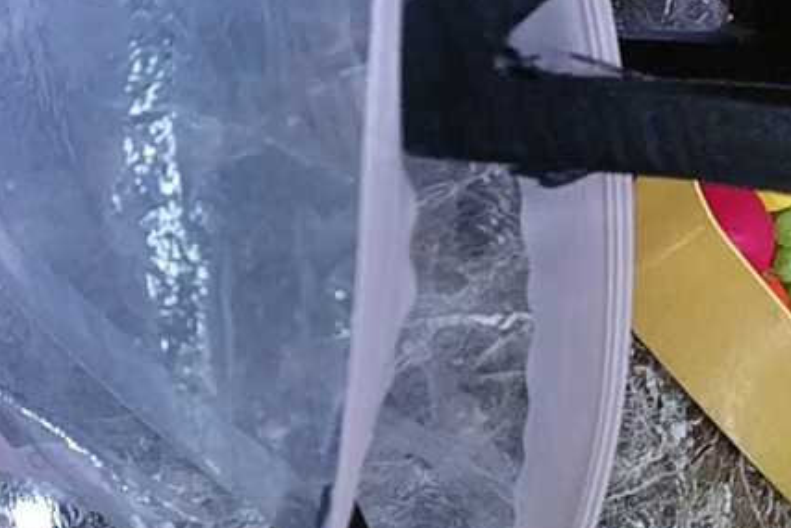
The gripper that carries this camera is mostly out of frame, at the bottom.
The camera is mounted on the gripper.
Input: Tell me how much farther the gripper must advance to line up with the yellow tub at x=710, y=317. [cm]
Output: 11.2cm in the pointing direction.
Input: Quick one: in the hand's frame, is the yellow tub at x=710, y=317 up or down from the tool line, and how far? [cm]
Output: It's 5.4cm down.
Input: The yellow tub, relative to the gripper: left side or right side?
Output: My answer: right.
